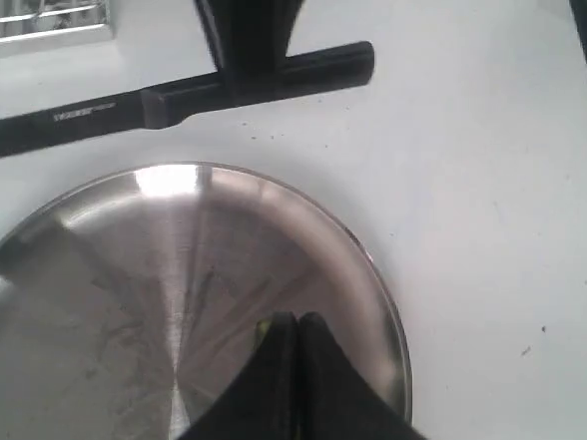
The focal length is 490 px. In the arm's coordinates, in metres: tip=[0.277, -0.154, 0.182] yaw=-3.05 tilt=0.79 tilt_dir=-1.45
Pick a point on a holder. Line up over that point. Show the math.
Holder: at (34, 20)
Spot straight below the gripper: (303, 400)
Error right in the picture ≈ -0.201 m
Error up in the picture ≈ 0.270 m
Picture right, in the arm's axes = (cos(yaw), sin(yaw)) = (cos(-3.05), sin(-3.05)) = (-0.996, -0.091)
Picture up, in the arm's axes = (-sin(yaw), cos(yaw)) = (0.091, -0.996)
Move = error right × picture right + error up × picture up = -0.201 × (-0.996, -0.091) + 0.270 × (0.091, -0.996) = (0.225, -0.251) m
Target = tip + move = (0.277, -0.154) + (0.225, -0.251) = (0.502, -0.405) m
Distance to move = √(0.225² + (-0.251)²) = 0.337 m
Lined up already (within 0.02 m)? 0.337 ≥ 0.02, so no
